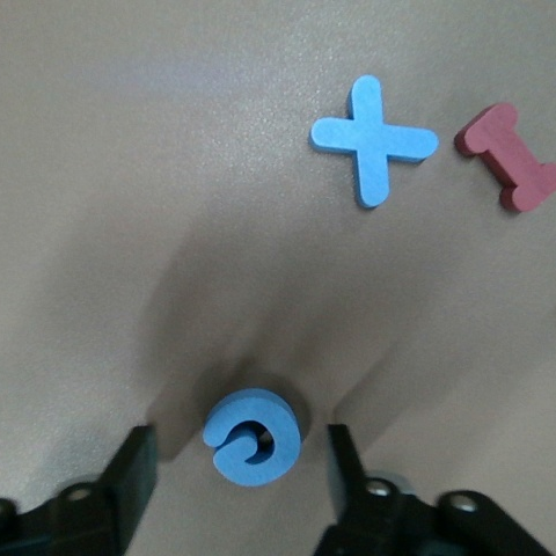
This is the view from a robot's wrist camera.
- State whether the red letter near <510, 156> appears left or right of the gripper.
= right
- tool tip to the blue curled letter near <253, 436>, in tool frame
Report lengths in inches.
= right by 0.2, up by 0.3, back by 0.4
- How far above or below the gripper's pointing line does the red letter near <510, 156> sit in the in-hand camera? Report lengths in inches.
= up by 3.9
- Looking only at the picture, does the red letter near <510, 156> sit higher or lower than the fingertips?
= higher
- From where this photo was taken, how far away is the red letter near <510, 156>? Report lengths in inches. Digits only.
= 5.3
